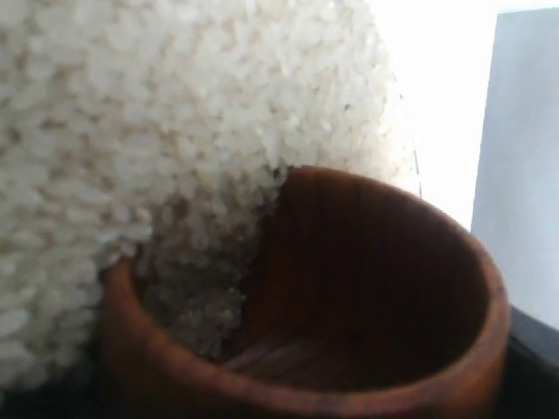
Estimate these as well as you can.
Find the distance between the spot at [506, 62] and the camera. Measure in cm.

Looks like 38.8 centimeters.

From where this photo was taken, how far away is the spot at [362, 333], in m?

The depth is 0.113 meters.

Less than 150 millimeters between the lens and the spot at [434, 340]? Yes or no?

Yes.

